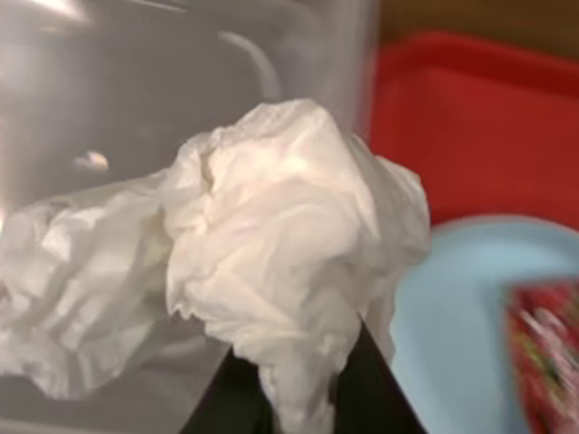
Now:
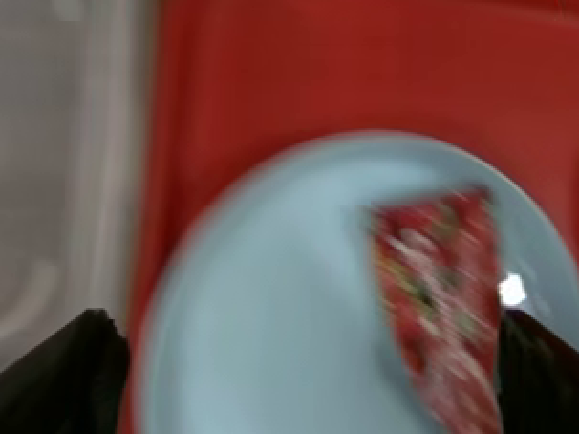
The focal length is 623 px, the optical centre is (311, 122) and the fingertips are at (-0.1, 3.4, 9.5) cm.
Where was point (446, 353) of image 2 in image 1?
[572, 432]
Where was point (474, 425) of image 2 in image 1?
out of view
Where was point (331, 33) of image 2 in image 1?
[482, 128]
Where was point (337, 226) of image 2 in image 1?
[476, 298]
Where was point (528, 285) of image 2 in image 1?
out of view
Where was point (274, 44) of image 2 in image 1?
[432, 134]
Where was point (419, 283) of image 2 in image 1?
[548, 361]
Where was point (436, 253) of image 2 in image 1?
[566, 334]
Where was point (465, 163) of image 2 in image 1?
out of view
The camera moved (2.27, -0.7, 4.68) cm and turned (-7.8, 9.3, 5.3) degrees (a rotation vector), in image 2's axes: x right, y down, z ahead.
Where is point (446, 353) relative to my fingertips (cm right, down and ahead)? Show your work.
Same point in image 1: (572, 432)
Lens distortion: small
With the camera's turn undone = (572, 432) rotated by (7.8, -9.3, -5.3) degrees = (470, 301)
Shift in y = 301 - 353 = -52 px
Pixels from centre = 301 - 122 = 179 px
Depth = (focal length * move down - pixels from centre * move ahead) / shift = (623 * (-0.7) - 179 * 4.68) / (-52) = (-436.1 - 837.72) / (-52) = -1273.82 / (-52) = 24.5 cm
Right of the camera = (x - centre x) * depth / focal length = (446 - 311) * 24.5 / 623 = 5.3 cm
Down from the camera = (y - centre y) * depth / focal length = (353 - 122) * 24.5 / 623 = 9.1 cm
From the fingertips = (right, down, depth) - fingertips = (5.3, 9.1, 24.5) - (-0.1, 3.4, 9.5) = (5.4, 5.7, 15.0) cm
Would closing now pinch that exact spot? no
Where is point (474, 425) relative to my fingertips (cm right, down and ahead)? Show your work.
Same point in image 1: out of view, so can't triangulate
Depth ~ 24.8 cm
Right of the camera ~ 6.6 cm
Down from the camera ~ 12.2 cm
From the fingertips = (right, down, depth) - fingertips = (6.6, 12.2, 24.8) - (-0.1, 3.4, 9.5) = (6.7, 8.8, 15.3) cm
Would closing now pinch that exact spot? no
